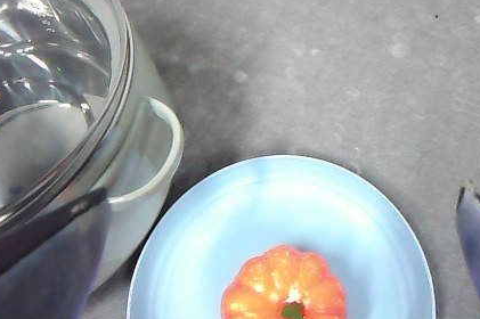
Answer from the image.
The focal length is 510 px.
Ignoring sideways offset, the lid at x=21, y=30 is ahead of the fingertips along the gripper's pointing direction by 0.24 m.
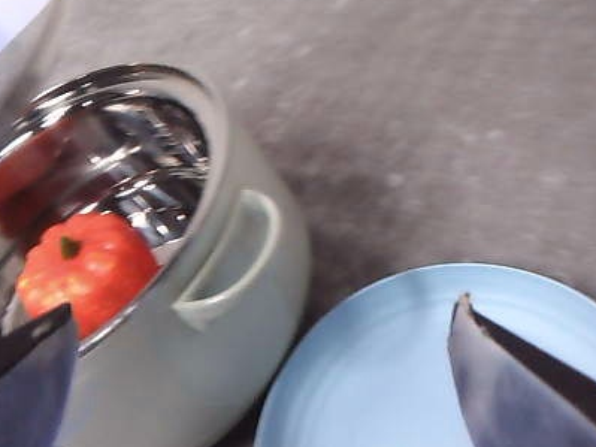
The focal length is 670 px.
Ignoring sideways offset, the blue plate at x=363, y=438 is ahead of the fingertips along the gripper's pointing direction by 0.17 m.
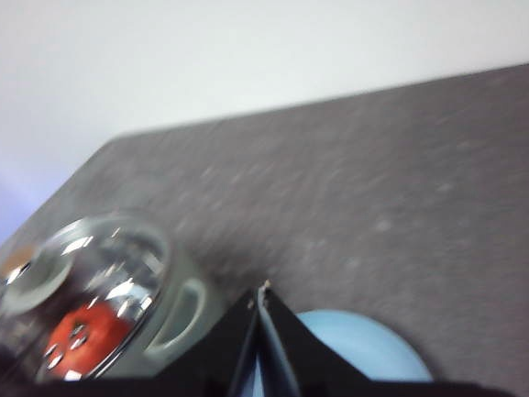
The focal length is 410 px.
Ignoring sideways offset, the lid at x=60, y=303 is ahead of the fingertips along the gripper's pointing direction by 0.28 m.
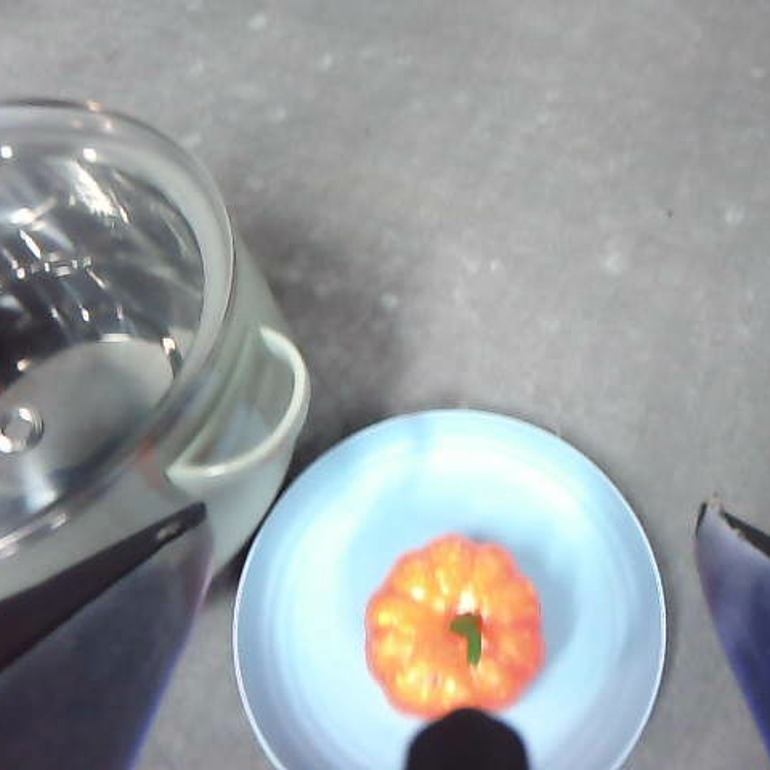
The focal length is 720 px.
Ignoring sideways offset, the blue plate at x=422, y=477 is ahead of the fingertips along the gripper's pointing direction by 0.23 m.
